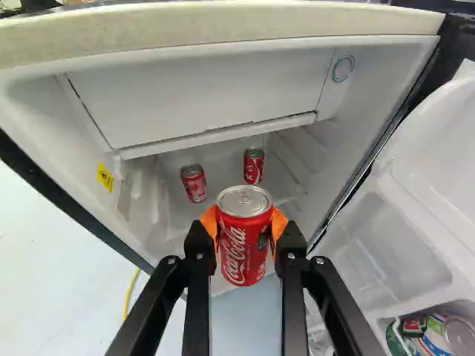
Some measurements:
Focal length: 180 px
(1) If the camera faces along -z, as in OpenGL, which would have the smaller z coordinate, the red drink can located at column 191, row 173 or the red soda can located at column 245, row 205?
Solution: the red drink can
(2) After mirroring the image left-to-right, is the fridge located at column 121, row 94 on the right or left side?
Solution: right
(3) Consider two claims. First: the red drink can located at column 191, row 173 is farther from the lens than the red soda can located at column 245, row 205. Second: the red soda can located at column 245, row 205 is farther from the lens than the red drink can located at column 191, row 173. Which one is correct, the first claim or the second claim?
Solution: the first claim
